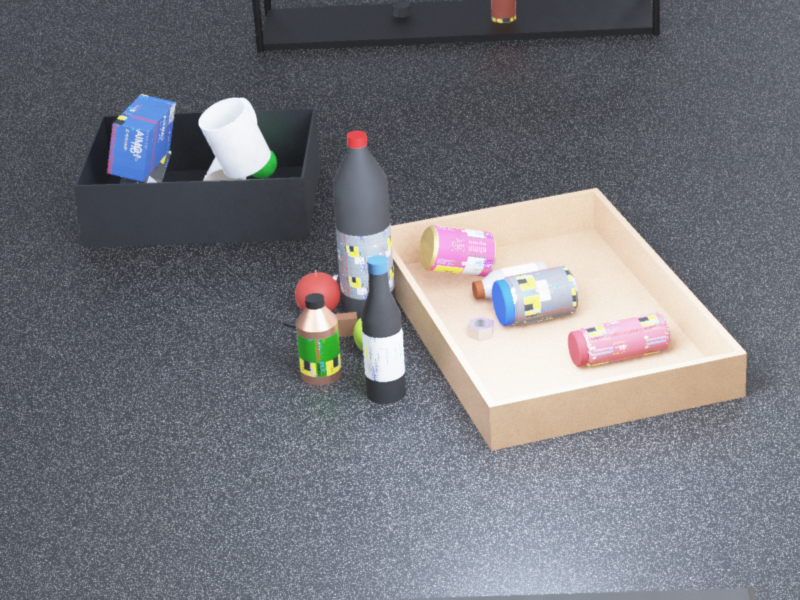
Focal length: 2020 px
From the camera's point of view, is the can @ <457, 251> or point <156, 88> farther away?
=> Point <156, 88>
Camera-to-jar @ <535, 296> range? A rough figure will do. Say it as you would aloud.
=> Three hundred eighteen centimetres
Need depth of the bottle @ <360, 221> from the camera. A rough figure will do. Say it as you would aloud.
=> Three hundred eighteen centimetres
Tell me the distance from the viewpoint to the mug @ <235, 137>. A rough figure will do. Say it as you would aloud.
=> Three hundred fifty-two centimetres
